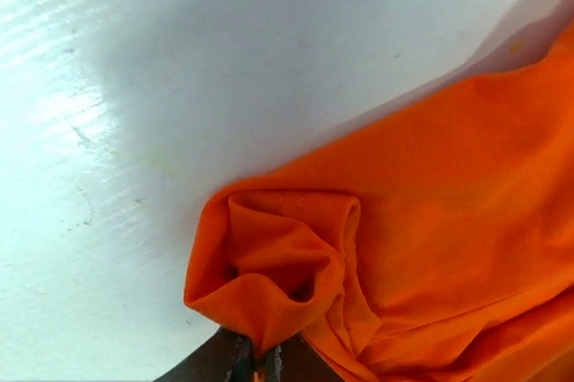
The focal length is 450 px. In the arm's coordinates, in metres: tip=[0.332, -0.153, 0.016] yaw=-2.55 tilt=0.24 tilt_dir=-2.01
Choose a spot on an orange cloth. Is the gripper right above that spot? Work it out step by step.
Orange cloth: pixel (461, 252)
Going straight down, the gripper lands at: (264, 291)
Error right in the image ≈ 0.063 m
Error up in the image ≈ 0.015 m
Image right, in the arm's axes = (cos(yaw), sin(yaw)) = (cos(-2.55), sin(-2.55)) = (-0.830, -0.558)
Image up, in the arm's axes = (-sin(yaw), cos(yaw)) = (0.558, -0.830)
Move = error right × image right + error up × image up = 0.063 × (-0.830, -0.558) + 0.015 × (0.558, -0.830) = (-0.044, -0.048) m
Target = tip + move = (0.332, -0.153) + (-0.044, -0.048) = (0.288, -0.201) m
Distance to move = √((-0.044)² + (-0.048)²) = 0.065 m
Lined up (within 0.02 m)? 0.065 ≥ 0.02, so no
